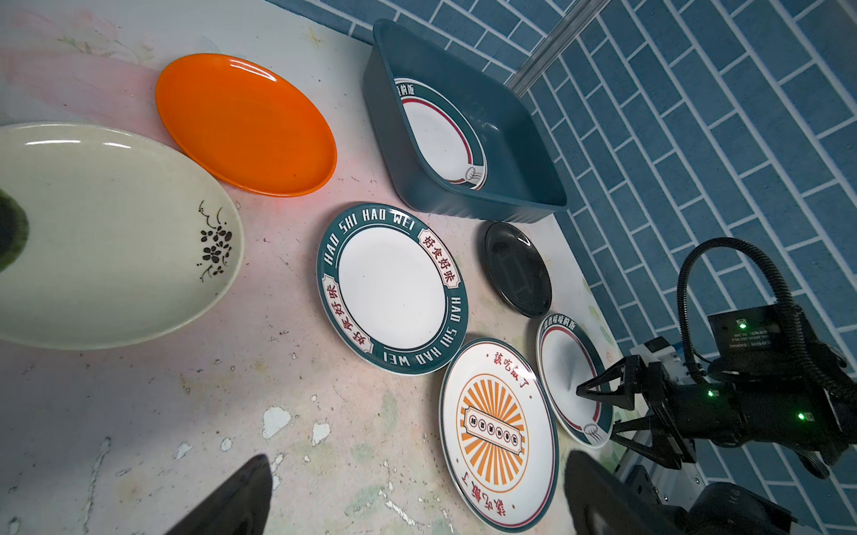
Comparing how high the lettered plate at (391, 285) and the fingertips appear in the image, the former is higher.
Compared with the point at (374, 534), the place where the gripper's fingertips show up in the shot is higher.
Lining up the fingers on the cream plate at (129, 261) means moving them 197 mm to the left and 13 mm up.
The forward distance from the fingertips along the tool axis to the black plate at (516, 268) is 373 mm.
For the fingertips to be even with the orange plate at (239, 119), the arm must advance 272 mm.
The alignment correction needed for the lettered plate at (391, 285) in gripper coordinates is 25 mm to the left and 53 mm down.
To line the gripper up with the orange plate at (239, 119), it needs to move 169 mm to the left.
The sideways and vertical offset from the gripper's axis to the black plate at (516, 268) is 160 mm to the right and 93 mm down.
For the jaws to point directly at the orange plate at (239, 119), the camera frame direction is up.
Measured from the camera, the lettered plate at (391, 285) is 327 mm away.
